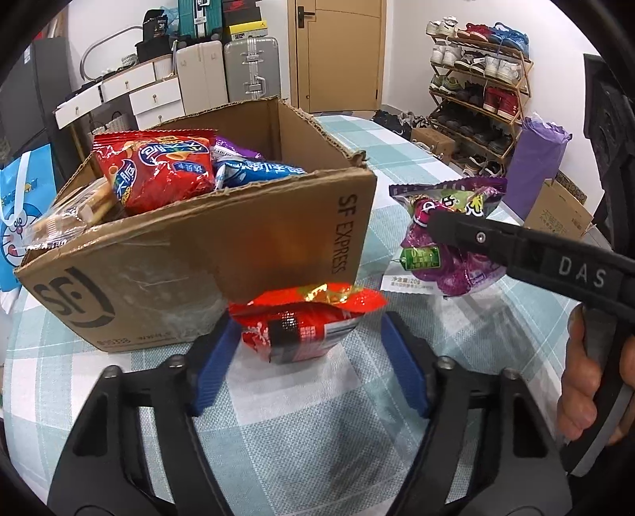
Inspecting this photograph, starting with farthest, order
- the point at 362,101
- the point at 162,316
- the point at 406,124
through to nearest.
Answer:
1. the point at 362,101
2. the point at 406,124
3. the point at 162,316

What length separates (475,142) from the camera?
1125mm

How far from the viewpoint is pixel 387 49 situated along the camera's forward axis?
1719 mm

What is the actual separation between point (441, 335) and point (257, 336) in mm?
125

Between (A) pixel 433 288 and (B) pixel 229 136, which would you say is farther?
(B) pixel 229 136

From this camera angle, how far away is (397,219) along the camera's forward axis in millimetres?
232

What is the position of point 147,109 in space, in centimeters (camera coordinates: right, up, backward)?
(-104.4, 88.9, -111.4)

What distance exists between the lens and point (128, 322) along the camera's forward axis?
0.351 ft

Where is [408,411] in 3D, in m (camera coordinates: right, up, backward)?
(0.058, -0.096, -0.112)

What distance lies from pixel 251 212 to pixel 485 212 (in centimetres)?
14.2

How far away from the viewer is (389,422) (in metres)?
0.108

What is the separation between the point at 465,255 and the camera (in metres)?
0.118

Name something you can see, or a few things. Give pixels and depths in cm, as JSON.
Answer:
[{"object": "red snack bag", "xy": [158, 170], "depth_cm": 8.7}, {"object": "blue-and-white packet", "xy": [254, 170], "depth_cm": 11.3}, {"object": "open cardboard shipping box", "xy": [198, 254], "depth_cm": 9.2}]

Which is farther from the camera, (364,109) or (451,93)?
(364,109)

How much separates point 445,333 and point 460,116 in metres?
1.713

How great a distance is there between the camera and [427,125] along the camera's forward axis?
59.27 inches

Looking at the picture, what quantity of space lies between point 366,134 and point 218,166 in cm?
37.2

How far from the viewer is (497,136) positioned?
1031mm
